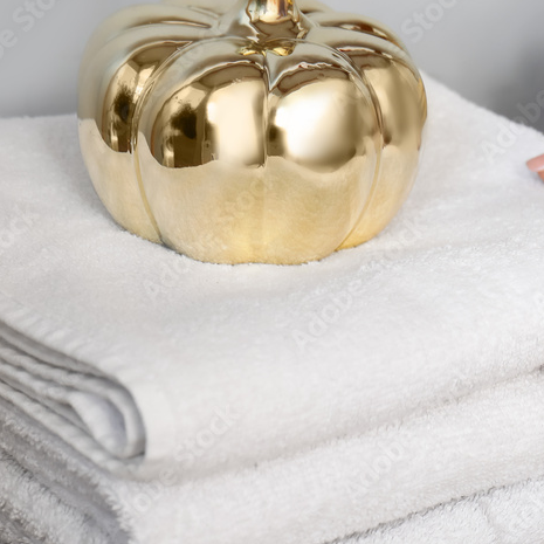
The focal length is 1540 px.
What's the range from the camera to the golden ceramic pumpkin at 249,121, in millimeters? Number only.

512

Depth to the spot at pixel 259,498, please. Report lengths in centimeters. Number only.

48.7

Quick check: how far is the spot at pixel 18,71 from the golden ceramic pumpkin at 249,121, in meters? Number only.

0.206

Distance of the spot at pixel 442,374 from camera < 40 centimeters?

no

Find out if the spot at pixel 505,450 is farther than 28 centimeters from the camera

yes

